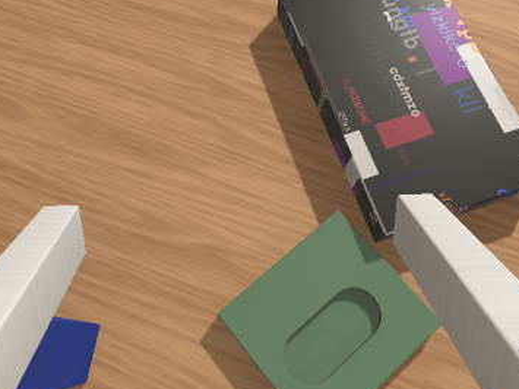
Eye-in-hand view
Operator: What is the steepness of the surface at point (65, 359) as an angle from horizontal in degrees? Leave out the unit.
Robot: 90
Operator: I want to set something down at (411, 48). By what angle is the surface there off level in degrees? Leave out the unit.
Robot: 0
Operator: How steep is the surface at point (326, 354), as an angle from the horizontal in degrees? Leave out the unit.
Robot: 0
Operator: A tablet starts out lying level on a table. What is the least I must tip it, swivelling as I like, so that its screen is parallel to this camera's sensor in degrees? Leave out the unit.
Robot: 16
